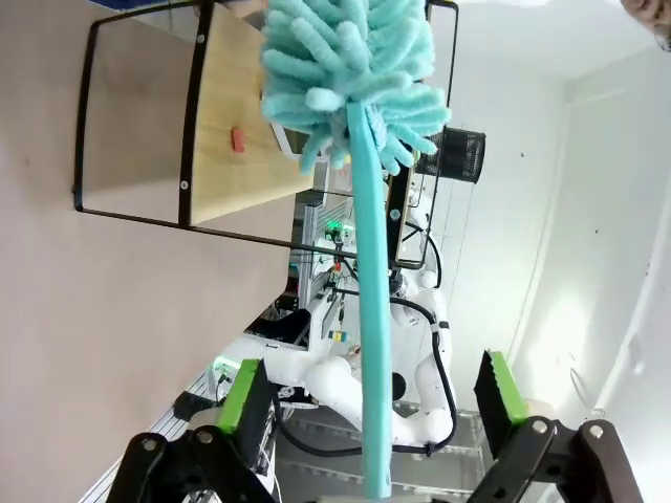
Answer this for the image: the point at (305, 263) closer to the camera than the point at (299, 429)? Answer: yes
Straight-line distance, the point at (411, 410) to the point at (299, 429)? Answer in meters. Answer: 1.5m
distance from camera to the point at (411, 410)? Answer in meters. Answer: 4.4m
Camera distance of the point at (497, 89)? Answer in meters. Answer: 3.3m
